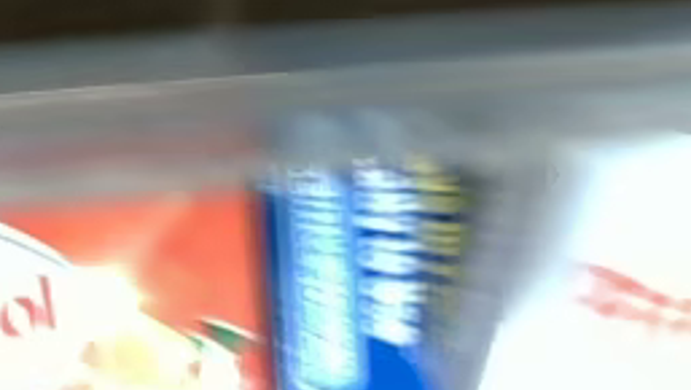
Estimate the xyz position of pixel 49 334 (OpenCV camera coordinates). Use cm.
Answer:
(-4.3, 2.0, 12.3)

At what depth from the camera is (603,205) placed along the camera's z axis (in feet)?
0.39

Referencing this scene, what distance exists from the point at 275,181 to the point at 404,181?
0.02m

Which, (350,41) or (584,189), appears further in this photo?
(350,41)

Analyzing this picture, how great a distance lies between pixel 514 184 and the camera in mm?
128

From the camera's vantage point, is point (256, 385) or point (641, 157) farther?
point (256, 385)

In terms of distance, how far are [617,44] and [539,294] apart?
78 mm

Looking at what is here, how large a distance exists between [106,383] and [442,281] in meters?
0.06

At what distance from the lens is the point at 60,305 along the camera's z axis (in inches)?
4.80

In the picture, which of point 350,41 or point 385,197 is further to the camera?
point 350,41

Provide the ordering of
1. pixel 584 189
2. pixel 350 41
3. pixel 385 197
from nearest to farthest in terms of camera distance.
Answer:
pixel 584 189, pixel 385 197, pixel 350 41

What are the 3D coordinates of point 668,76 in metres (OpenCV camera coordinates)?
(0.063, -0.024, 0.185)

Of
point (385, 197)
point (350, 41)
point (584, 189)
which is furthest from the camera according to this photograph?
point (350, 41)

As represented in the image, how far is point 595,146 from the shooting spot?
116 mm

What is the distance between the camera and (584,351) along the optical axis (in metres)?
0.13

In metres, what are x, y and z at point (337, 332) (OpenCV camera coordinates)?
(-0.002, 0.022, 0.143)

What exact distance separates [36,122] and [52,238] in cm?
3.8

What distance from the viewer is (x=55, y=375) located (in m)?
0.12

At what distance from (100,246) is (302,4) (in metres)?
0.06

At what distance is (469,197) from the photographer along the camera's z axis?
0.465 feet

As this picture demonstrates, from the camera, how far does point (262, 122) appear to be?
0.527ft

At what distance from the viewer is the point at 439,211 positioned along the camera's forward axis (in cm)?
14.3

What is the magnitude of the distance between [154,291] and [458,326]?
0.05 meters
